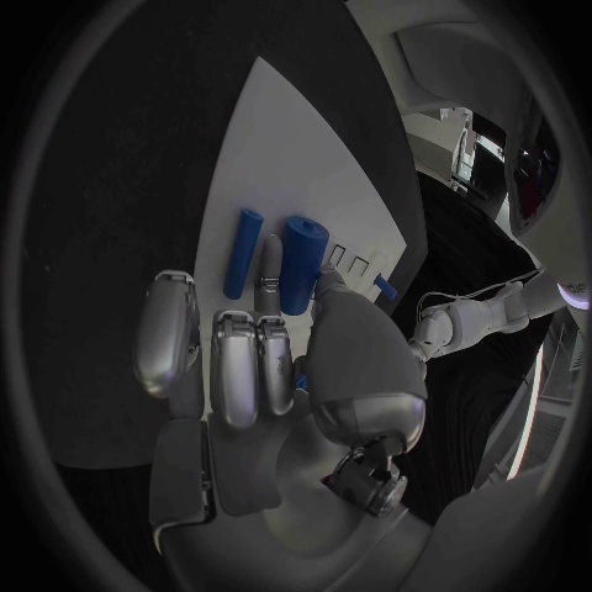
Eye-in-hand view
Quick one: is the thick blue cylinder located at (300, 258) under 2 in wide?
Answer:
Yes
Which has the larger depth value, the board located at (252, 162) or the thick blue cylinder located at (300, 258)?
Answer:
thick blue cylinder
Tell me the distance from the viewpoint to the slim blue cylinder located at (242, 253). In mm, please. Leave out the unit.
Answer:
101
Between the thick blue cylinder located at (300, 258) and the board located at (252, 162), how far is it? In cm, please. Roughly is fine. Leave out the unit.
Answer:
6
